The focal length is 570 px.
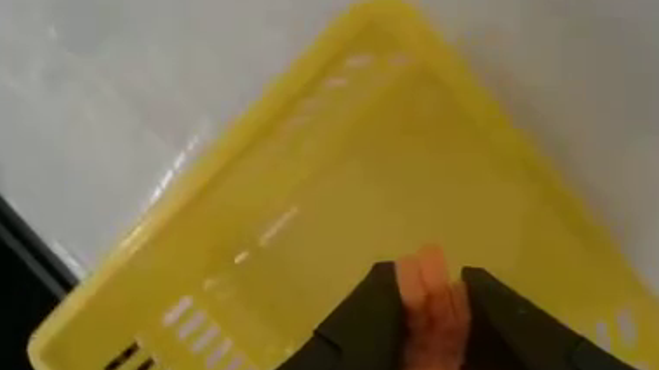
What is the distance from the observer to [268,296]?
17.2 cm

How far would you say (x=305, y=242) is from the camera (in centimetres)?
16.0

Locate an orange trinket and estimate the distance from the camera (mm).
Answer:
[425,320], 90 mm

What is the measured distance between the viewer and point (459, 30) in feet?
0.42

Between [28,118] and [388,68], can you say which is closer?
[388,68]

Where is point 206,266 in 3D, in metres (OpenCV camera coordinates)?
(-0.036, 0.024, 0.170)

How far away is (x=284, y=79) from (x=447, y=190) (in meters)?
0.05

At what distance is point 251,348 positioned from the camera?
18.0 centimetres

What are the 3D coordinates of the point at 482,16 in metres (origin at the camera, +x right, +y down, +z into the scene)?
(0.035, -0.038, 0.126)

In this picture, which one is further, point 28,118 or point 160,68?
point 28,118

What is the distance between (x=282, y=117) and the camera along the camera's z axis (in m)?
0.15

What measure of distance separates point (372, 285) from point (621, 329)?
7.5 cm

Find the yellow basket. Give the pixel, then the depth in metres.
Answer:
(287, 209), 0.159 metres

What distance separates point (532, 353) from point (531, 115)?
0.07 m

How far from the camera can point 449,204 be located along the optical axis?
0.14 metres

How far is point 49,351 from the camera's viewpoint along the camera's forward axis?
153mm

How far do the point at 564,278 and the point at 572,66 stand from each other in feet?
0.17

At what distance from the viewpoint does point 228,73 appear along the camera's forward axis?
0.16 m

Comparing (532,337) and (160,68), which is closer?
(532,337)
